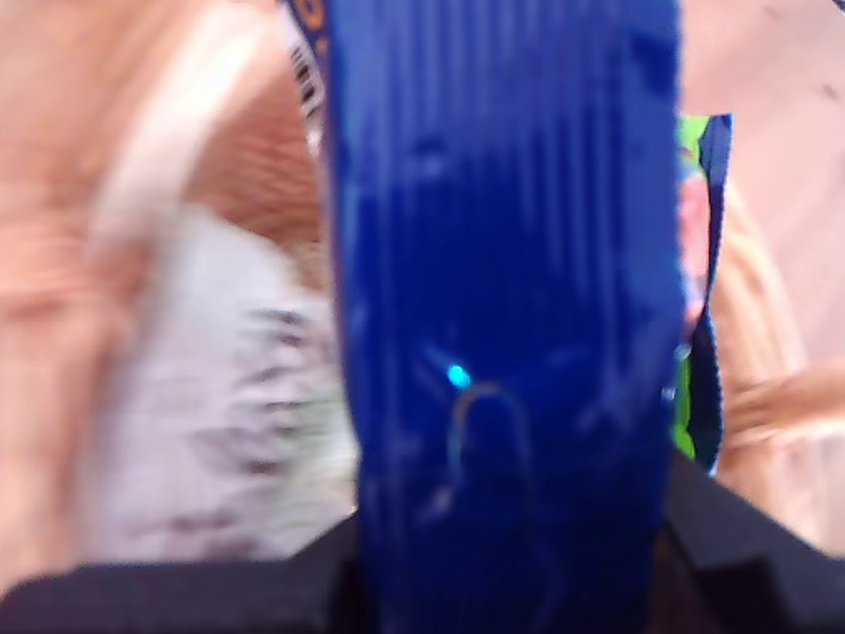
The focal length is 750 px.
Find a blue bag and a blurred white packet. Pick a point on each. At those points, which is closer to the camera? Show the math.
Blue bag: at (505, 226), depth: about 6.6 cm
Blurred white packet: at (213, 407), depth: about 16.7 cm
Depths: 6.6 < 16.7
Closer to the camera: blue bag
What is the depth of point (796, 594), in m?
0.054
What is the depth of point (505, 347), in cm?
6.6
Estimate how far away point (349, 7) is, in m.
0.065
